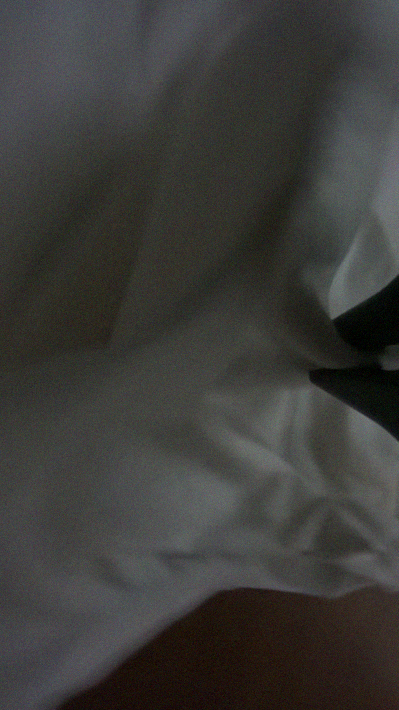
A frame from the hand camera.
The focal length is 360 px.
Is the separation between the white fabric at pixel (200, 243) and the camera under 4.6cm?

No

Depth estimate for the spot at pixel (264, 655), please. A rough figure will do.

22cm

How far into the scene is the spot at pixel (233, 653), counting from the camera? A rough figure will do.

21cm

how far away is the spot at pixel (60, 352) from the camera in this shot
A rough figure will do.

11cm

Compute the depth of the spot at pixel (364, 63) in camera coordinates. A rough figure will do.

11cm

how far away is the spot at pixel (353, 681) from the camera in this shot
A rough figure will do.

31cm

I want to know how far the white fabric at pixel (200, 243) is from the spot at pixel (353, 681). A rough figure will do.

39cm

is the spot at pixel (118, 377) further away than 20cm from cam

No

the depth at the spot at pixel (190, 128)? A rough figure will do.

10cm

